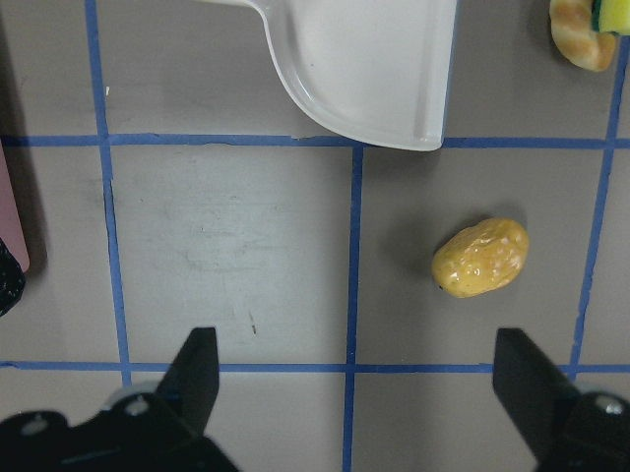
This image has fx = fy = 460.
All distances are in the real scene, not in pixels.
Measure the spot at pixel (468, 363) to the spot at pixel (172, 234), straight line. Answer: 32.8 cm
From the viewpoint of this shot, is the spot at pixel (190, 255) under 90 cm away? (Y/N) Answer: Y
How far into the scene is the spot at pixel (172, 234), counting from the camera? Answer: 45.5 cm
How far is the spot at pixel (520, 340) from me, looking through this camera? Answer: 12.8 cm
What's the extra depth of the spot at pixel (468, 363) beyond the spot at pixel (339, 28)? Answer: 7.2 cm
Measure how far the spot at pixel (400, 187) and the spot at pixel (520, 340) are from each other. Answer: 32.6 cm
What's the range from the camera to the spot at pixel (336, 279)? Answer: 45.7 cm
